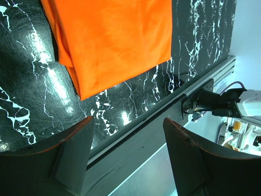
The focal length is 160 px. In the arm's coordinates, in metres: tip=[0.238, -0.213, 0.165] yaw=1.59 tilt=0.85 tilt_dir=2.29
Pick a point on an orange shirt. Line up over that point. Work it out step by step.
Orange shirt: pixel (114, 41)
Where the gripper would land: (67, 84)
Offset right in the image: about 0.073 m
Offset up in the image: about 0.069 m
Image right, in the arm's axes = (cos(yaw), sin(yaw)) = (cos(1.59), sin(1.59)) = (-0.019, 1.000)
Image up, in the arm's axes = (-sin(yaw), cos(yaw)) = (-1.000, -0.019)
Move = offset right * image right + offset up * image up = 0.073 * (-0.019, 1.000) + 0.069 * (-1.000, -0.019) = (-0.070, 0.072) m
Goal = tip + move = (0.238, -0.213) + (-0.070, 0.072) = (0.168, -0.141) m
Distance to move = sqrt((-0.070)^2 + 0.072^2) = 0.100 m
Lined up already (within 0.02 m)? 0.100 >= 0.02, so no
